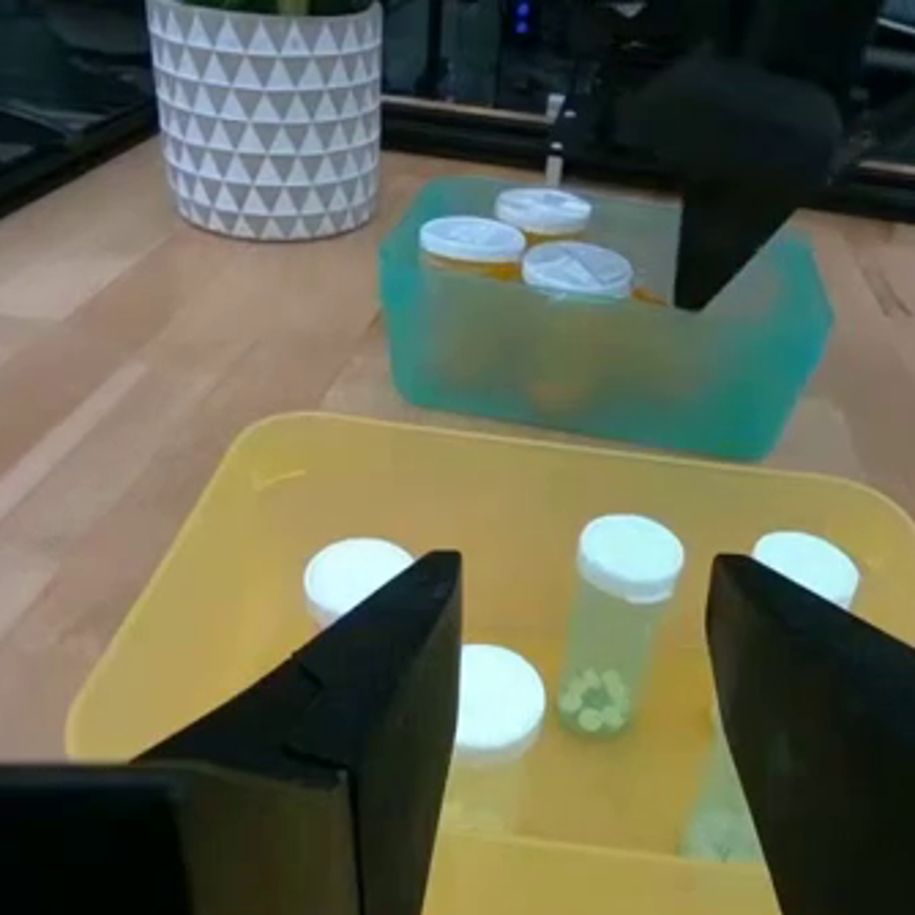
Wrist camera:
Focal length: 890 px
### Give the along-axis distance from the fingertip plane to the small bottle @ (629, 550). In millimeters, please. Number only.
107

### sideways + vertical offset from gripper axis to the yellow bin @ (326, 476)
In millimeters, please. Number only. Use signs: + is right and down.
(-64, 42)

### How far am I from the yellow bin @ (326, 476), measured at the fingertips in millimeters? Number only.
167

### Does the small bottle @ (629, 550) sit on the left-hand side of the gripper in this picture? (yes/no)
No.

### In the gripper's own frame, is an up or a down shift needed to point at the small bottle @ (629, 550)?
down

